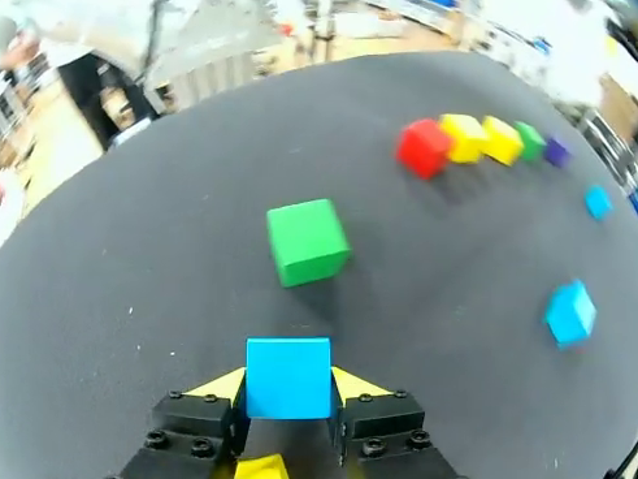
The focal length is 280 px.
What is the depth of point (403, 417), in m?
0.06
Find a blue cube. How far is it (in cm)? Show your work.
Location: (289, 370)
Opposite edges: (244, 378), (333, 378)
Size in pixels = 333 - 244 = 89 px
Real size ≈ 3.1 cm
Distance = focal length * real size / size in pixels = 280 * 3.1 / 89 = 9.8 cm
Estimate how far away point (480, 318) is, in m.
0.14
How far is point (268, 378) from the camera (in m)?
0.09
